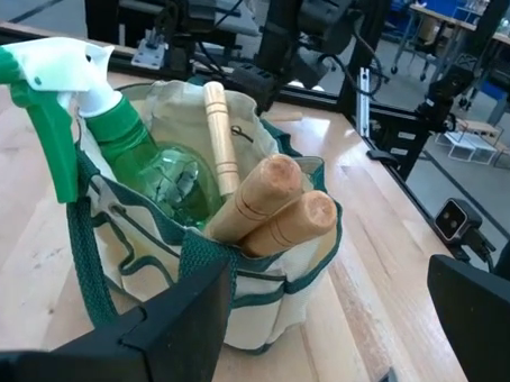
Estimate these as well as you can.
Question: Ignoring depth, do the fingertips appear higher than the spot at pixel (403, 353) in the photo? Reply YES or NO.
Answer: YES

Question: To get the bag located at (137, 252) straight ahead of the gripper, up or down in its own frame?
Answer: down

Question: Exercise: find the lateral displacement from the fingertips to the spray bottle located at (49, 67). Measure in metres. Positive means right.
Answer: -0.127

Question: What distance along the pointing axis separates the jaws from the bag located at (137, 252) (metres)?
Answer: 0.087

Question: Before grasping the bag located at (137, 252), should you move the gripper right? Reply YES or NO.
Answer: NO

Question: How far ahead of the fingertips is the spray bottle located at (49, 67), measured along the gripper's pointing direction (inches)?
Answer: 3.4

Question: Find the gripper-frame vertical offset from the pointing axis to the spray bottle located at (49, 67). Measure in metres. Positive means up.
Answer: 0.059

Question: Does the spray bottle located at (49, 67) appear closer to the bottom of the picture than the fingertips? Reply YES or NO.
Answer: NO

